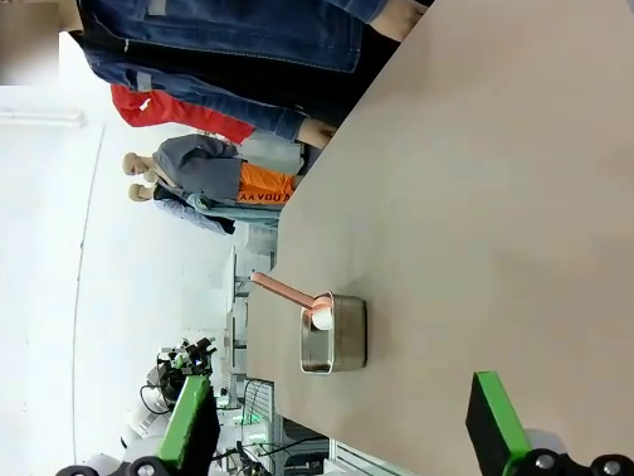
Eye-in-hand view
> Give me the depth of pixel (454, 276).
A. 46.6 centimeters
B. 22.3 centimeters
A
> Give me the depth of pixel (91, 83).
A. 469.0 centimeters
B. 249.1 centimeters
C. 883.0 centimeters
A
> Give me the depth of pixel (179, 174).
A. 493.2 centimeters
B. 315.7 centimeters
B
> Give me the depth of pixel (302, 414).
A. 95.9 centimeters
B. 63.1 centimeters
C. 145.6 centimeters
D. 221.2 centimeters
A
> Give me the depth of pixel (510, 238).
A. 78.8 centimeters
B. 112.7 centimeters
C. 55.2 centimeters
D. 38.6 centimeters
D
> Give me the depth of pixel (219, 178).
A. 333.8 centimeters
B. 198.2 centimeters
A
